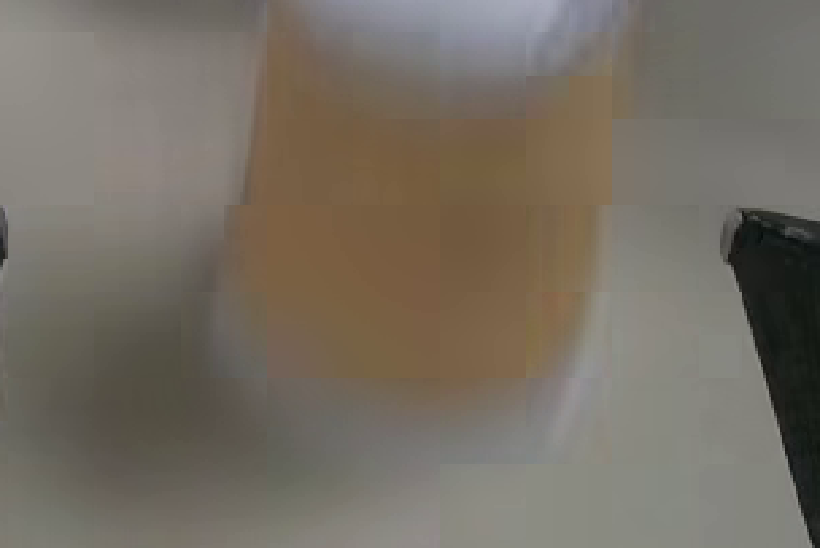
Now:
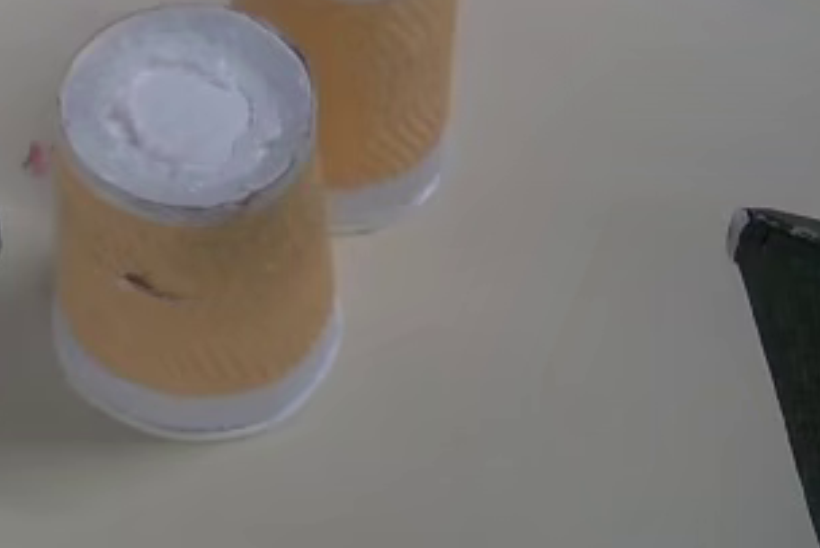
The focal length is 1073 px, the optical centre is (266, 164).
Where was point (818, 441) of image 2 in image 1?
on the gripper
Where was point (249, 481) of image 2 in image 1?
out of view
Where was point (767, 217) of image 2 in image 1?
on the gripper
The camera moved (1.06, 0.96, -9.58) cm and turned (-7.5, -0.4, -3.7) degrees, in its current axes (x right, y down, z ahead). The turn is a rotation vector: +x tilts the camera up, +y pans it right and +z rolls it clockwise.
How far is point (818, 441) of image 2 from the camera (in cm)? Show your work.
Same point in image 1: it moves with the camera, so can't triangulate
Depth ~ 8.8 cm
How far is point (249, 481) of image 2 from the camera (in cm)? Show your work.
Same point in image 1: out of view, so can't triangulate
Depth ~ 24.1 cm
